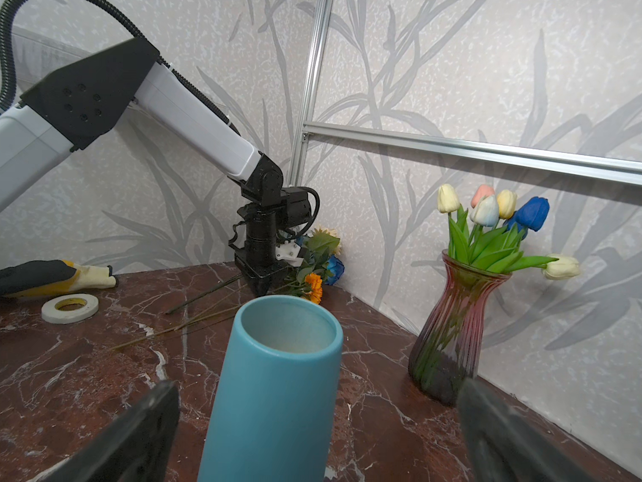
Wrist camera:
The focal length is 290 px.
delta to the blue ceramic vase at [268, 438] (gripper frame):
Left 25 millimetres, down 79 millimetres, forward 31 millimetres
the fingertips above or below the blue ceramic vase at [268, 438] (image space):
Above
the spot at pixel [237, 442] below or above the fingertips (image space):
Below
